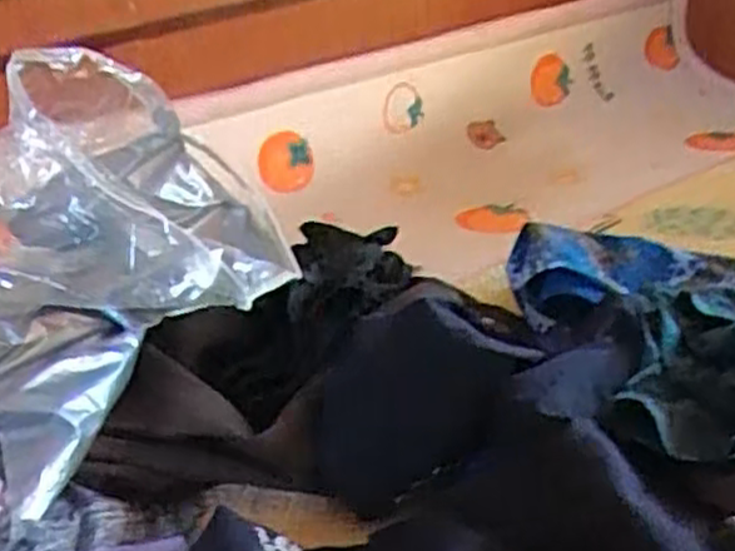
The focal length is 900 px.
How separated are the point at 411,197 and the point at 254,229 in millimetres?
611

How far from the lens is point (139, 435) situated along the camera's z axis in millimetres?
810

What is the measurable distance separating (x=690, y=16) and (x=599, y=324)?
1.159 metres

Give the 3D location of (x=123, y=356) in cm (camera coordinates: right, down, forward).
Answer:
(-22.8, 7.6, 82.7)

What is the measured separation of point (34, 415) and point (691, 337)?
58.8 cm

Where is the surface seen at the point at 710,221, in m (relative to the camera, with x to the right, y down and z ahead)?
(0.486, -0.077, 1.298)

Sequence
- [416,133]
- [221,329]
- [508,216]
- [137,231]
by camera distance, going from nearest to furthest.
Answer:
[137,231], [221,329], [508,216], [416,133]

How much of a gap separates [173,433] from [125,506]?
76 mm

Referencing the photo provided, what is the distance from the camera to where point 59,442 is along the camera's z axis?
2.380ft

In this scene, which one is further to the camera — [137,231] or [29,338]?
[29,338]

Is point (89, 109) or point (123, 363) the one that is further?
point (123, 363)

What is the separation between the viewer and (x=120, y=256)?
2.260 feet

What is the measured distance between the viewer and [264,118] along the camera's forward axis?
1349 mm

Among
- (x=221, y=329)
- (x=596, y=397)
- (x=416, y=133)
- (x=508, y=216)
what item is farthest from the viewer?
(x=416, y=133)

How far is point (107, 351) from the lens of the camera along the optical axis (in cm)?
82.4

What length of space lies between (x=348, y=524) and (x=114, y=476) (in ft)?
0.711

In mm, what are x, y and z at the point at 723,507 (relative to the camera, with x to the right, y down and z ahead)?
(253, 166, 653)

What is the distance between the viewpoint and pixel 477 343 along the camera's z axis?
0.843 m

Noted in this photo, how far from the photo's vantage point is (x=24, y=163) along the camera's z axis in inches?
28.92

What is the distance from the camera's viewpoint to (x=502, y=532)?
66.9 centimetres

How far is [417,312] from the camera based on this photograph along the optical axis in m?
0.867

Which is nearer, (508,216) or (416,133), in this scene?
(508,216)

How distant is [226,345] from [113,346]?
0.127m
